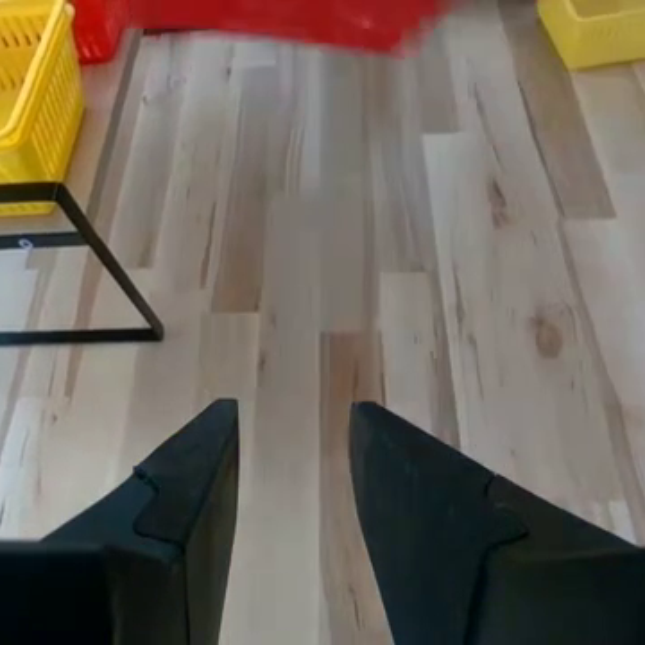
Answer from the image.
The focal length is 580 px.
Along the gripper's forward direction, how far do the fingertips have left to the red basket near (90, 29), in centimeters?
The forward distance from the fingertips along the gripper's pointing direction to the red basket near (90, 29) is 30.9 cm.
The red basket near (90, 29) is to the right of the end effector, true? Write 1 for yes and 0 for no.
0
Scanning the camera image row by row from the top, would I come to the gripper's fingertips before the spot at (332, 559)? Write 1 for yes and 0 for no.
1.
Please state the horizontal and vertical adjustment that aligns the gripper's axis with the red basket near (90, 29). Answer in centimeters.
Aligning the claw with the red basket near (90, 29) in the gripper's frame takes 11.3 cm to the left and 10.8 cm up.
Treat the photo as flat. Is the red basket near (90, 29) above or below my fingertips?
The red basket near (90, 29) appears above the fingertips in the photo.
